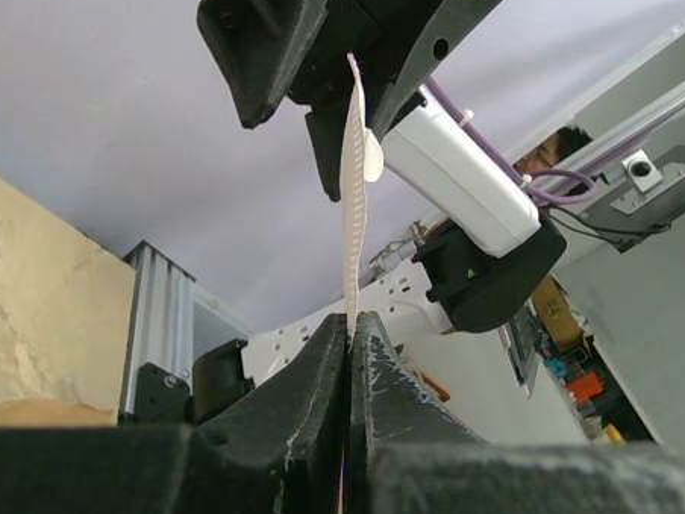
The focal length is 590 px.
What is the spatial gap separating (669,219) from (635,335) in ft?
8.229

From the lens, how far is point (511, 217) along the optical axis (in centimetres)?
47.2

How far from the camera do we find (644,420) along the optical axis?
273.9 centimetres

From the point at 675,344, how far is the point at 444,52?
10.150 ft

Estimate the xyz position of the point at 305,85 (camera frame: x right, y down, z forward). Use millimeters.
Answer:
(-16, -76, 258)

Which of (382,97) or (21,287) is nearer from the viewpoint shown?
(382,97)

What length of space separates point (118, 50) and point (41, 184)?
0.200 meters

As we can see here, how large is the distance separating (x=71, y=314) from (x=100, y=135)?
21.8 cm

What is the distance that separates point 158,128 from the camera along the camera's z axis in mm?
730

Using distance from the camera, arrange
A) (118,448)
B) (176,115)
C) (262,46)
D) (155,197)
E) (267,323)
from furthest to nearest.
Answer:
1. (267,323)
2. (155,197)
3. (176,115)
4. (262,46)
5. (118,448)

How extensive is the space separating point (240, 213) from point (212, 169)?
8.2 centimetres

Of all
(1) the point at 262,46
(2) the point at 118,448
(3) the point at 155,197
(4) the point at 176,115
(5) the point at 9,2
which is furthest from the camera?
(3) the point at 155,197

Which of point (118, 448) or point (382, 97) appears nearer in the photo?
point (118, 448)

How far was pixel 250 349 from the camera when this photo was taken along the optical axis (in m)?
0.594

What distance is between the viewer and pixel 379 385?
0.095m

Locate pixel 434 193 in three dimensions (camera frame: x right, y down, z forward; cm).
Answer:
(6.9, -4.8, 44.0)

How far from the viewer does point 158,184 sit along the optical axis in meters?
0.783

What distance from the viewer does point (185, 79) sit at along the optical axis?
0.697 m

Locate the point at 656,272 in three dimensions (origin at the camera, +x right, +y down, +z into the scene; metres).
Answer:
(1.686, 0.083, 3.044)

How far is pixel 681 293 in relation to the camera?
2.925 meters

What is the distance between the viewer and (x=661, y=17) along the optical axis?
0.814 metres

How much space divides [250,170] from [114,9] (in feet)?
0.830

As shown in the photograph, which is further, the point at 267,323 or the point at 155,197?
the point at 267,323
